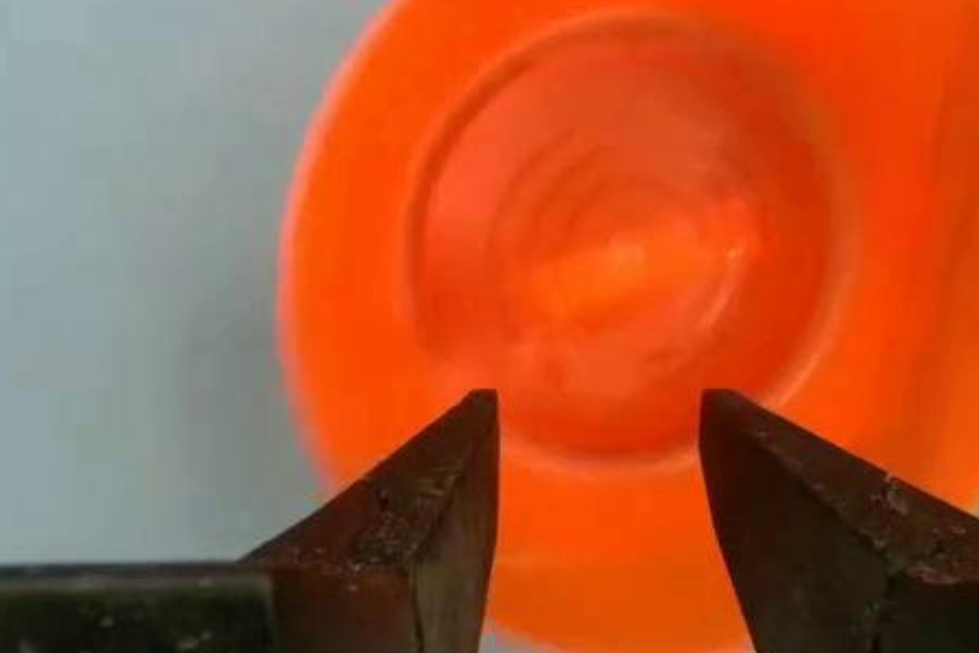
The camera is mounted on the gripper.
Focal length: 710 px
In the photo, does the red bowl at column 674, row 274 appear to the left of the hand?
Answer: no
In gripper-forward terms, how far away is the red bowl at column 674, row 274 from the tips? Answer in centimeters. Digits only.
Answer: 3.8
